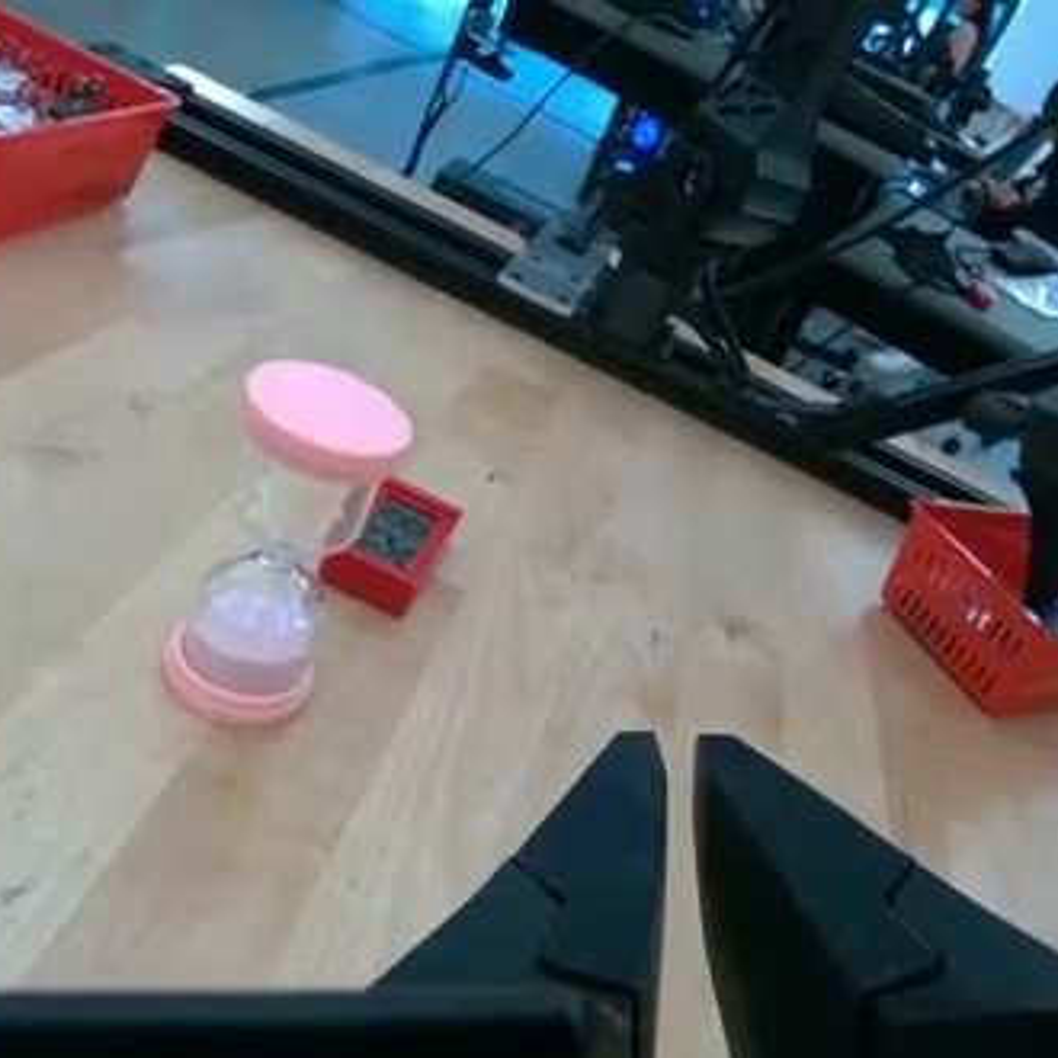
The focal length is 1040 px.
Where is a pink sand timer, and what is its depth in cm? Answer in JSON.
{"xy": [290, 540], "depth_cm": 27.7}
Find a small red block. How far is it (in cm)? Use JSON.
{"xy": [392, 540], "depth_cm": 38.7}
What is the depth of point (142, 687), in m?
0.299
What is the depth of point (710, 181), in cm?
58.6
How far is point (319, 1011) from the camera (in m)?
0.036
